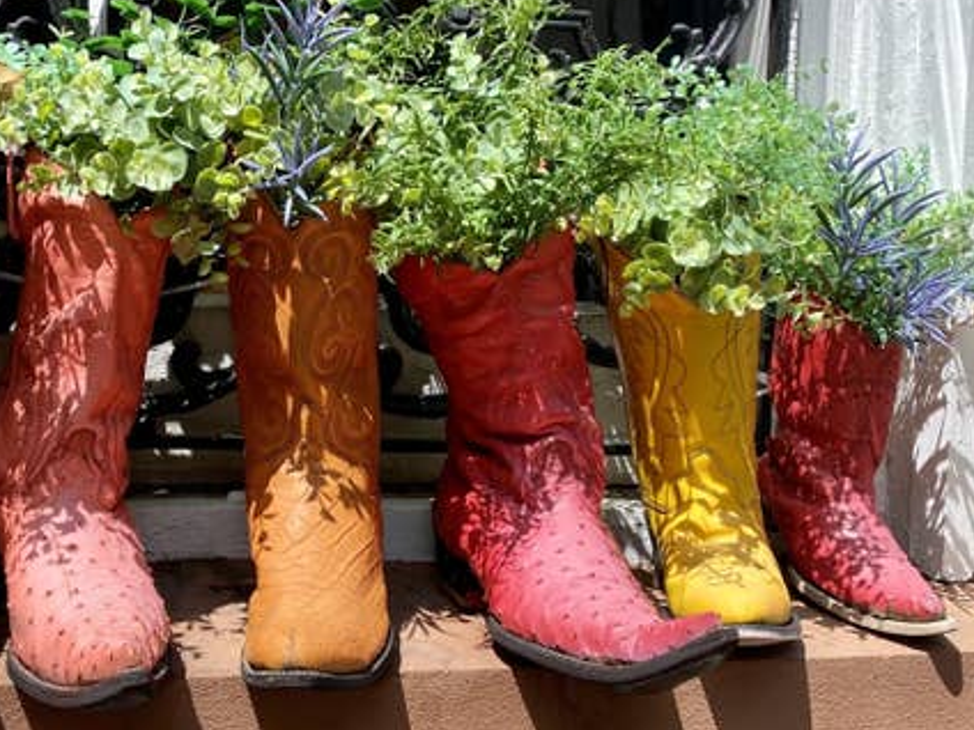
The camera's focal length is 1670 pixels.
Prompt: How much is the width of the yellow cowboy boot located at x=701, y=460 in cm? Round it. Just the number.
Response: 8

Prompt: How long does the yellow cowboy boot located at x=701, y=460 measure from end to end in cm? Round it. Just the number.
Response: 27

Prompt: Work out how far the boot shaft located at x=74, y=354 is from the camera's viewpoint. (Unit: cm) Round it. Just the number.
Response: 102

